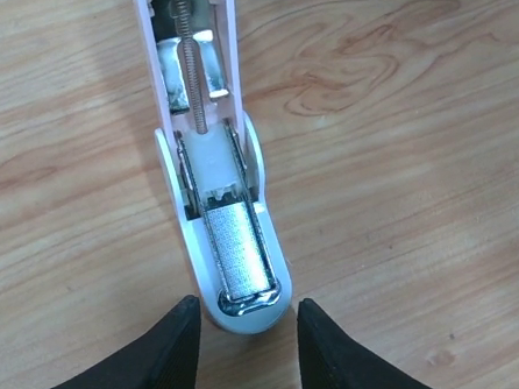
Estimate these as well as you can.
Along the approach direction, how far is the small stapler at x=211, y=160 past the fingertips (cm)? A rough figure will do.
3 cm.
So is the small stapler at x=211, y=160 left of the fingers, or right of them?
The small stapler at x=211, y=160? left.
